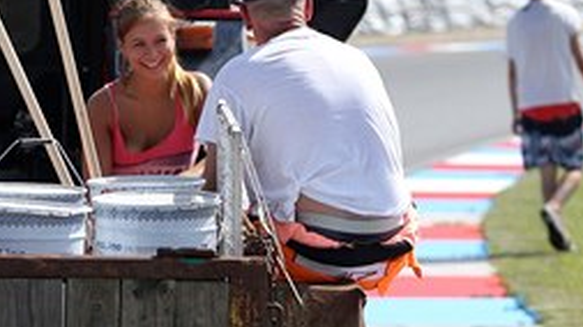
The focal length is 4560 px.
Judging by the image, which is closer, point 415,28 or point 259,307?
point 259,307

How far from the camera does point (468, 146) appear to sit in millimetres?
39639

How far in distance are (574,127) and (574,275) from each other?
102 inches

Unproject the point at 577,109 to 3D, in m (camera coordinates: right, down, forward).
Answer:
(1.73, -0.33, 27.75)

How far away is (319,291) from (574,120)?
16611mm

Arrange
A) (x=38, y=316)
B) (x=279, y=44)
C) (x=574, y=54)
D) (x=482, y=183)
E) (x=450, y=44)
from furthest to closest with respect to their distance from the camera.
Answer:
(x=450, y=44)
(x=482, y=183)
(x=574, y=54)
(x=279, y=44)
(x=38, y=316)

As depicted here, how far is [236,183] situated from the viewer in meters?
11.0

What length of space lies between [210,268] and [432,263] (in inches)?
616

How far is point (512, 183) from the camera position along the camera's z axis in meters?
34.8

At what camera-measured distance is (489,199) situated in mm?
32854

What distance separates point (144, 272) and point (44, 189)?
3.16 ft

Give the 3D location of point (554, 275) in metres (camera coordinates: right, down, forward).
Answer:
(1.45, 0.62, 25.18)

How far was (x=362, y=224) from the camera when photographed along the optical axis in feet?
40.7

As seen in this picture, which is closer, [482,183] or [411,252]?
[411,252]

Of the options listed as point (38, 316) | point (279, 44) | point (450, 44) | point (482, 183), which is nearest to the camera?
point (38, 316)

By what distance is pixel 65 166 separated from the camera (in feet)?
43.6

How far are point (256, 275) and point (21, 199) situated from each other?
3.23ft

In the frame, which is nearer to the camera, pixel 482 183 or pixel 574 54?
pixel 574 54

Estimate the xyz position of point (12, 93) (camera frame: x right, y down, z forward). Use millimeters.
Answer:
(-1085, -274, 17731)

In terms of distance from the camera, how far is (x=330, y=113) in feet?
40.3

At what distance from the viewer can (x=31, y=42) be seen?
17783 mm

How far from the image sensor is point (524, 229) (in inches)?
1154

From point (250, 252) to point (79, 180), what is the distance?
9.17ft
